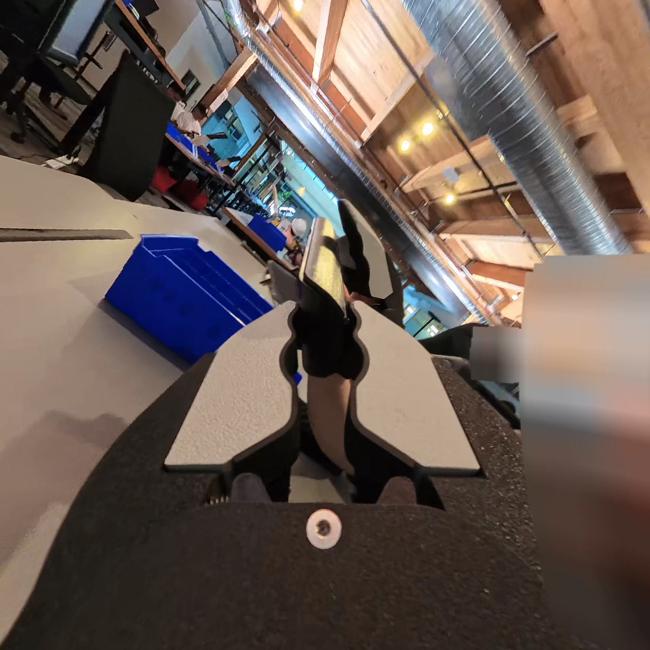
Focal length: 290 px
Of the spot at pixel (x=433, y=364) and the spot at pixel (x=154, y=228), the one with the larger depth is the spot at pixel (x=154, y=228).
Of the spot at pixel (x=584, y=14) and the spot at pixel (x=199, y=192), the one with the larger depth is the spot at pixel (x=199, y=192).
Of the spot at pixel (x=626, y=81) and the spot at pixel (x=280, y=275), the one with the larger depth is the spot at pixel (x=626, y=81).
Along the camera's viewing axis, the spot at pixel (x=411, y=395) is eight centimetres out.
